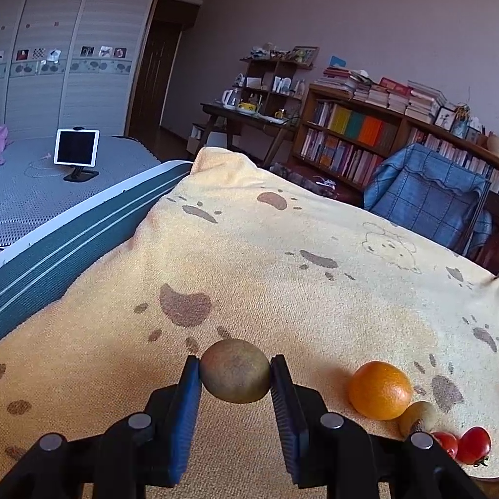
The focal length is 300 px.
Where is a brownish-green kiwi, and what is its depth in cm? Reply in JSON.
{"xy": [235, 377], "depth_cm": 10.8}
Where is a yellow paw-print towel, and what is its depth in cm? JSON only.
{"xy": [287, 267], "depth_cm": 27.3}
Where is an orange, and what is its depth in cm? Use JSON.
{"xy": [380, 389], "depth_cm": 15.7}
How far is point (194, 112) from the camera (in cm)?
369.9
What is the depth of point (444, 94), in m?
1.144
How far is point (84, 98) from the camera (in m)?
2.553
